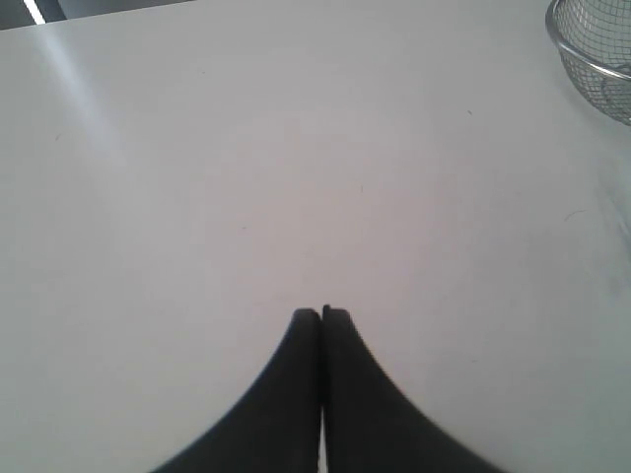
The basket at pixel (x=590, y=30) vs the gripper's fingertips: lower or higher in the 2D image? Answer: higher
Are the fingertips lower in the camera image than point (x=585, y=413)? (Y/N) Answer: N
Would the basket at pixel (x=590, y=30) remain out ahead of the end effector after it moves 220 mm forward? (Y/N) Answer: Y
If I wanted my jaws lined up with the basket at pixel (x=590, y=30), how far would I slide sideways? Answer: right by 0.222 m
